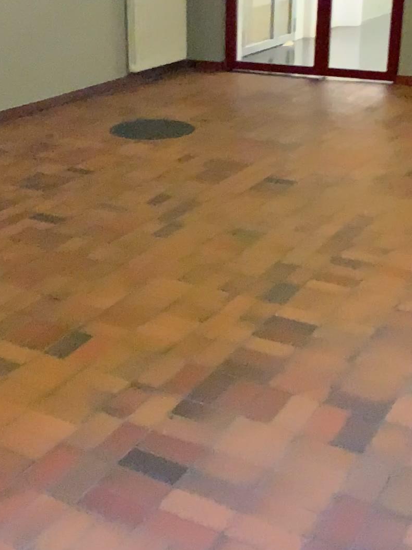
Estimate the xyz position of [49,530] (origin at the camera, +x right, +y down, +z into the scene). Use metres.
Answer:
(-0.41, 0.66, 2.22)

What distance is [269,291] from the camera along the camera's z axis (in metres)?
3.62

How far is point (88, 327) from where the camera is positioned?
10.8 ft

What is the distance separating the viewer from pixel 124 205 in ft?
15.2

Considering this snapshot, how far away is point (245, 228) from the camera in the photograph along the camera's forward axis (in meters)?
4.31

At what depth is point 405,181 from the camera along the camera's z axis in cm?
501

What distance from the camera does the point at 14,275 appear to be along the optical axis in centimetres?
374

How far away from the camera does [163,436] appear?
262 cm

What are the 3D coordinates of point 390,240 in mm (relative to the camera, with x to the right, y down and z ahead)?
(914, -173, 4166)

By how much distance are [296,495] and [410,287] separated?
154 cm

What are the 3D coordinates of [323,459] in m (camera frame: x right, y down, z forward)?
(0.35, 0.54, 2.53)

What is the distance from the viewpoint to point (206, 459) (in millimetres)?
2521

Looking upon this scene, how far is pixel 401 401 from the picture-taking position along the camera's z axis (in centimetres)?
283
